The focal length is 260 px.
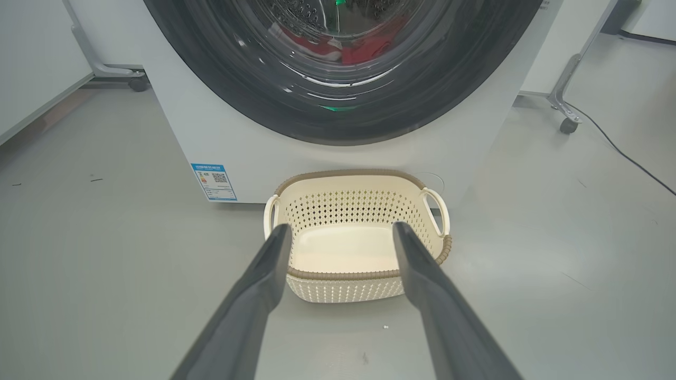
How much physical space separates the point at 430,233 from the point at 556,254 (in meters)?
0.326

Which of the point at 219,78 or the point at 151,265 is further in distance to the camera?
the point at 151,265

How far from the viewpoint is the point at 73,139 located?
0.682 metres

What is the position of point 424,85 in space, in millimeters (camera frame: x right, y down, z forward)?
(115, -157, 346)

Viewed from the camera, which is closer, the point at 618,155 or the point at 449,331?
the point at 449,331

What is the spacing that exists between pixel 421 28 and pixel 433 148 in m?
0.186

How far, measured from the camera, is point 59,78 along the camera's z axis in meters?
0.741

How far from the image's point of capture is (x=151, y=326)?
0.389 m

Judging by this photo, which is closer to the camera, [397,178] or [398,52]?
[398,52]

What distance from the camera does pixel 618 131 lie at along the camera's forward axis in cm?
91.0

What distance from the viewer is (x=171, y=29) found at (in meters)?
0.292

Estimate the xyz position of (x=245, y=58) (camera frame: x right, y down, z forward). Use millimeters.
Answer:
(-121, -188, 335)

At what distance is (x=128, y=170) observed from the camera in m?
0.616

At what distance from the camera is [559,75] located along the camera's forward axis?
88.7 centimetres

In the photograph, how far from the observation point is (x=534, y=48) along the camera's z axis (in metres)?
0.331

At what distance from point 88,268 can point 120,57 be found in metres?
0.788

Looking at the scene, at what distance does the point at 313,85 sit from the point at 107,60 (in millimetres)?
954
